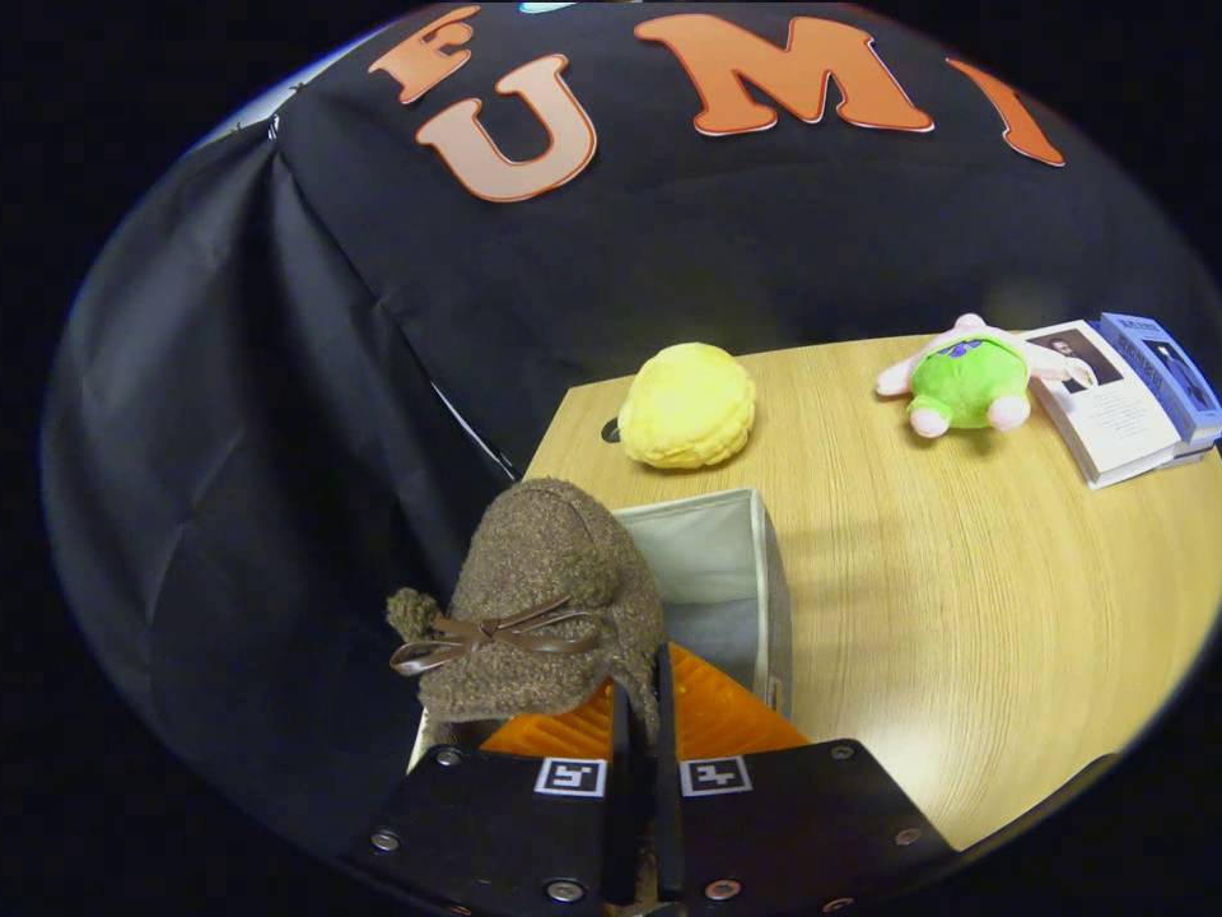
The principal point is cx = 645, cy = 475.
How is the thin brown bow positioned relative to the camera? Give its x, y, z in cm, where the axes are x right, y up, z forward.
Answer:
(-4.3, -5.6, 12.1)
Please provide the camera-relative position of the yellow plush toy as an (x, y, z) triple in cm, using the convention x right, y up, z forward.
Answer:
(4.2, 7.5, 40.6)
